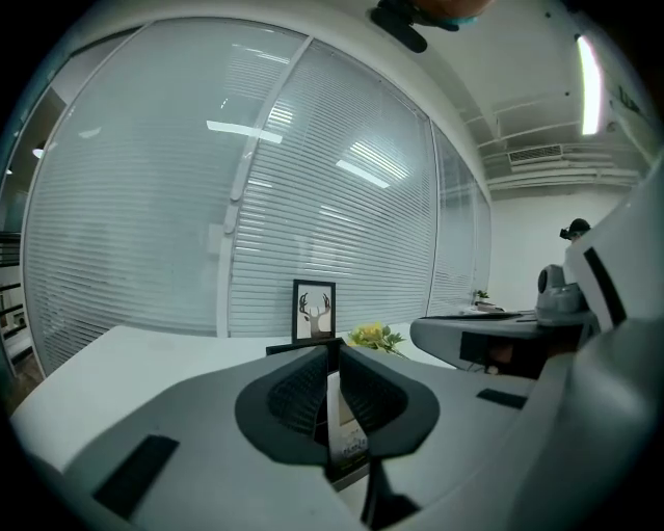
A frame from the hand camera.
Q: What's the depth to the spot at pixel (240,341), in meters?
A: I'd say 0.413 m.
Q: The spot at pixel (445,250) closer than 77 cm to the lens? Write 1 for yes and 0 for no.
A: 0
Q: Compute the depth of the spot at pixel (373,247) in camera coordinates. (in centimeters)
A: About 67.3 cm from the camera.
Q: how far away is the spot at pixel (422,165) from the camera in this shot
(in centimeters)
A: Approximately 84.6 cm.
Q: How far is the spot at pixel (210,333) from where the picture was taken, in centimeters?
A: The spot at pixel (210,333) sits about 38.9 cm away.
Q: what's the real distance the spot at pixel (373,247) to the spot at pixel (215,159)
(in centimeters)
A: About 67.1 cm.
